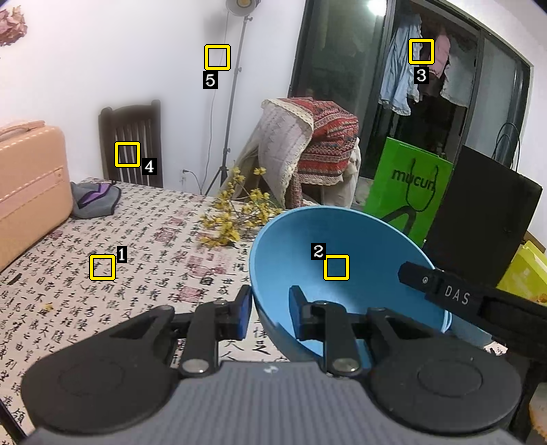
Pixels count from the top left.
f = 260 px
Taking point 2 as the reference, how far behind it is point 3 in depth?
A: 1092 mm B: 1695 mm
B
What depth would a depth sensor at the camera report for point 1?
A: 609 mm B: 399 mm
B
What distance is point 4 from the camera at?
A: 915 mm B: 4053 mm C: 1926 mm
A
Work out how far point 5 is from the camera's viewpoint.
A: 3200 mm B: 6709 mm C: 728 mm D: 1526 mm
D
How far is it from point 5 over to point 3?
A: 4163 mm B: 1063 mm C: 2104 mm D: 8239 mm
C
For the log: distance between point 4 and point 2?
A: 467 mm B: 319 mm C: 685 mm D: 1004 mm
D
